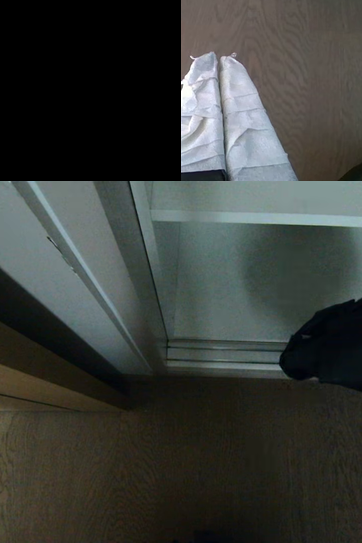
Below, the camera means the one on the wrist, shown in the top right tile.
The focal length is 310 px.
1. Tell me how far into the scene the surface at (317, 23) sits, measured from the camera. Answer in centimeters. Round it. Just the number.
67
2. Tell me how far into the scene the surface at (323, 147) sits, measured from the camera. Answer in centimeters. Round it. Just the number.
66
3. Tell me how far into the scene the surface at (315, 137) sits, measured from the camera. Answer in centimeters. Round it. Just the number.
66
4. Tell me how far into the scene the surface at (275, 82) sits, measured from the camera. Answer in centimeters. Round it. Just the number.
64
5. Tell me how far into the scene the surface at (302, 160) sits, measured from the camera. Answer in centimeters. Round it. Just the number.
65
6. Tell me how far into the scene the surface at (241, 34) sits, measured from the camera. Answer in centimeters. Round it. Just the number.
63
